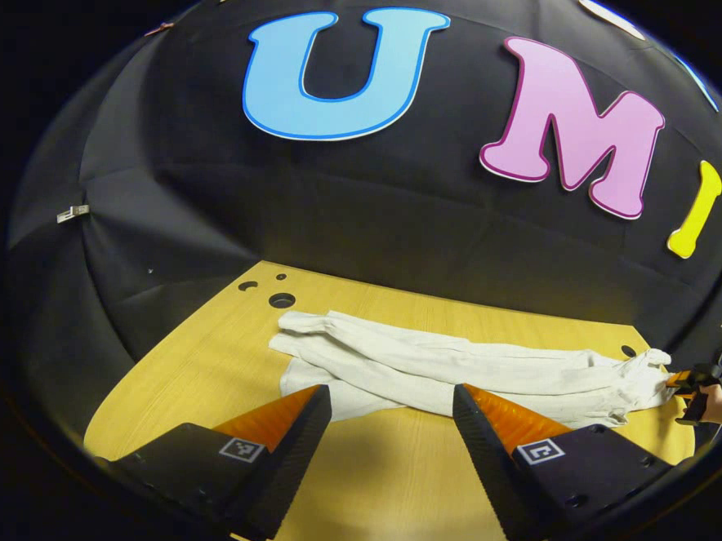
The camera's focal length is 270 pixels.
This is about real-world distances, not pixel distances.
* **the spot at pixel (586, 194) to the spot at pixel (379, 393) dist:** 0.498 meters
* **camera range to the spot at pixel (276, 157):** 0.402 meters
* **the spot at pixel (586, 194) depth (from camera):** 0.302 meters
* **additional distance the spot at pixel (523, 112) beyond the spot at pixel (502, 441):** 0.185 meters
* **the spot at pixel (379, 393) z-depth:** 0.329 meters
